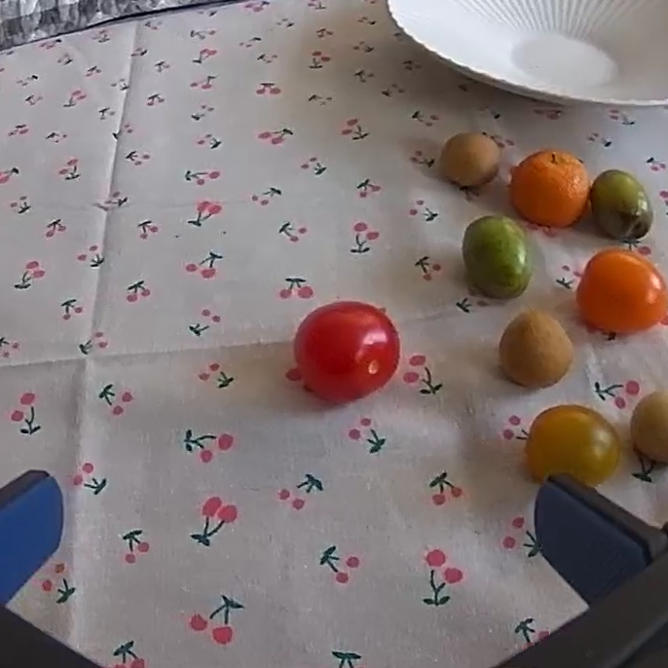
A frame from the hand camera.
Assess: is the tomato at x=344, y=345 too wide for a finger spread of 2.8 in? Write 1 for yes and 0 for no.
Answer: 0
On the screen, to get to the plate at x=549, y=24, which vertical direction does the brown fruit at x=533, y=350 need to take?
Answer: up
To head to the plate at x=549, y=24, should the tomato at x=344, y=345 move down or up in the image?
Answer: up
